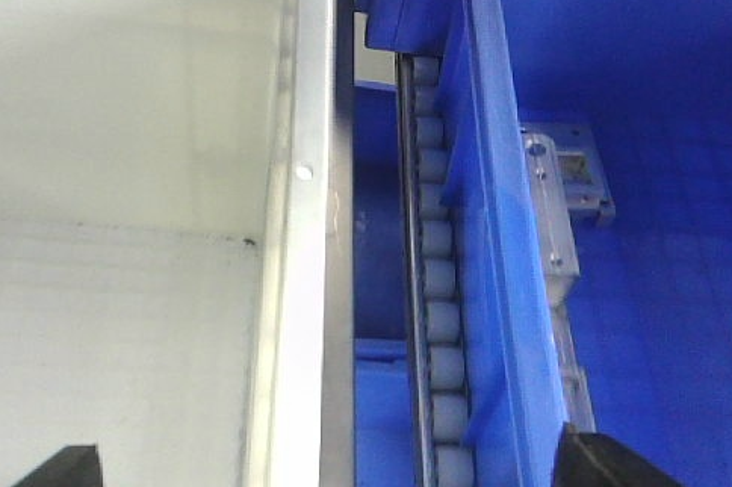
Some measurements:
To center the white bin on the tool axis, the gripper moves 13.1 centimeters left and 1.0 centimeters up.
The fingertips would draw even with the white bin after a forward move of 30.8 centimeters.
